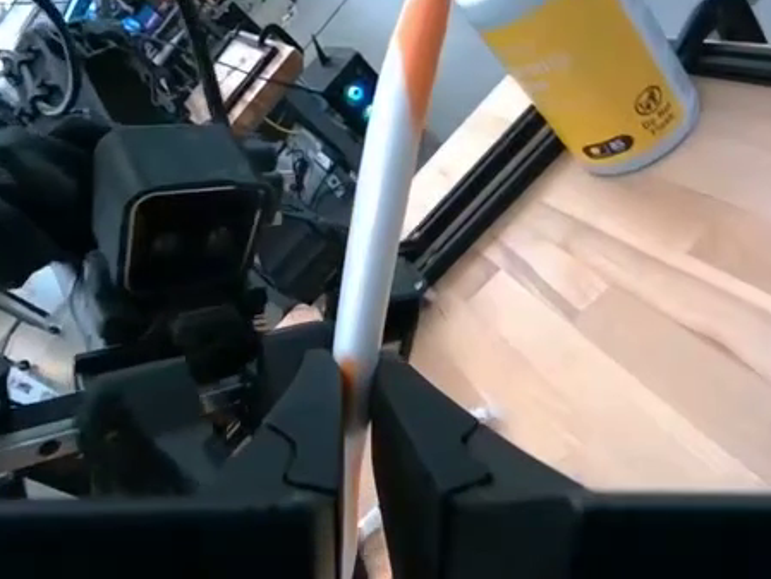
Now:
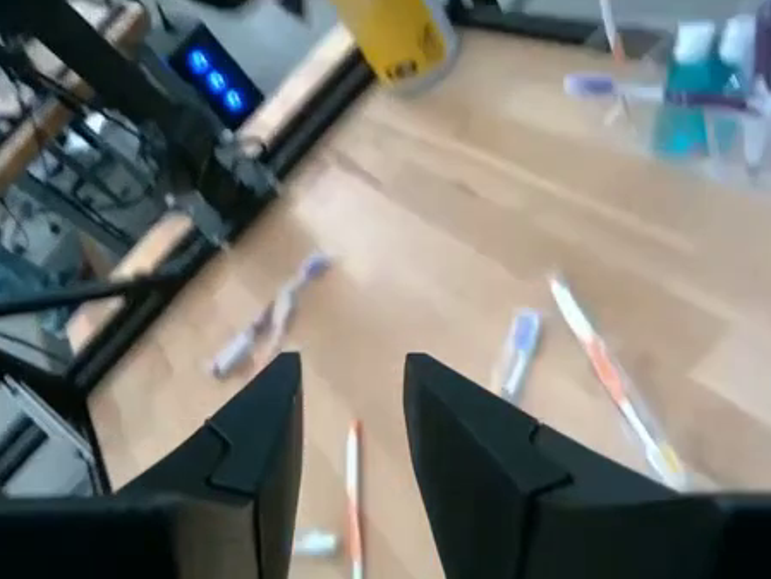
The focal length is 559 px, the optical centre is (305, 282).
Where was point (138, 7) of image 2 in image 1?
[290, 49]
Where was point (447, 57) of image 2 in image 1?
[682, 125]
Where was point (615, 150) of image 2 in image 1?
out of view
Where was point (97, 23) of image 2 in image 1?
[254, 65]
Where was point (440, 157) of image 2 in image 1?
[670, 281]
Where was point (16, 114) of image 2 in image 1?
hidden
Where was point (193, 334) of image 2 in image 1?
hidden
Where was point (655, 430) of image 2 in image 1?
out of view
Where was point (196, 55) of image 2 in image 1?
[351, 87]
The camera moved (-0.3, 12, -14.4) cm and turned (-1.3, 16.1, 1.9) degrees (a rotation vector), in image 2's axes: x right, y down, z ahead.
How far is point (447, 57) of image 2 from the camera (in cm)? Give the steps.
In image 1: (682, 125)
Lens distortion: small
Without the rotation = (682, 125) rotated by (1.3, -16.1, -1.9) degrees = (482, 124)
Disparity in y = 124 - 57 = 67 px
Pixels from centre = 124 - 282 = -158 px
Depth = (focal length * move down - pixels from centre * move ahead) / disparity = (559 * 12 - (-158) * (-14.4)) / 67 = (6708 - 2275.2) / 67 = 4432.8 / 67 = 66.2 cm
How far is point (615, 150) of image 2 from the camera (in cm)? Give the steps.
In image 1: out of view, so can't triangulate
Estimated depth: about 49.0 cm
